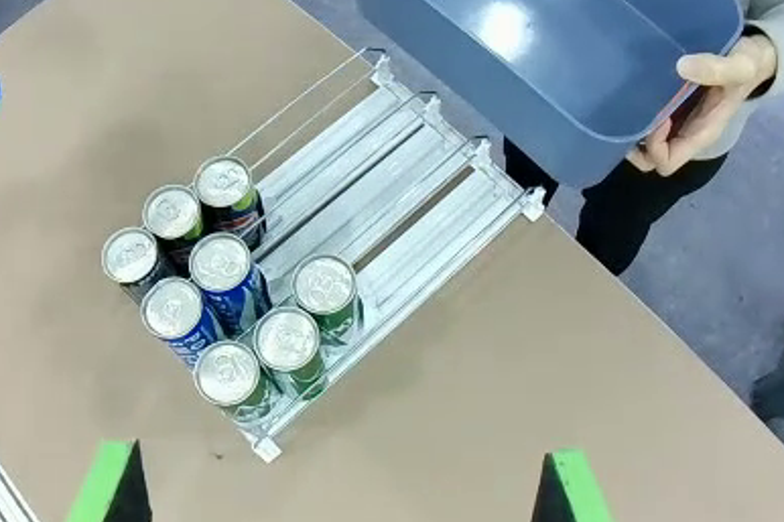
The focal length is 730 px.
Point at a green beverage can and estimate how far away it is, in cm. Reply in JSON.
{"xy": [323, 277], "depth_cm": 58.4}
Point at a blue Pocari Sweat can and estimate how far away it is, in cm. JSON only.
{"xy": [224, 271], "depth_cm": 58.9}
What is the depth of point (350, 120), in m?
0.789
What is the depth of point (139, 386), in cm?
70.5
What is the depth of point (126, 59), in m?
0.854
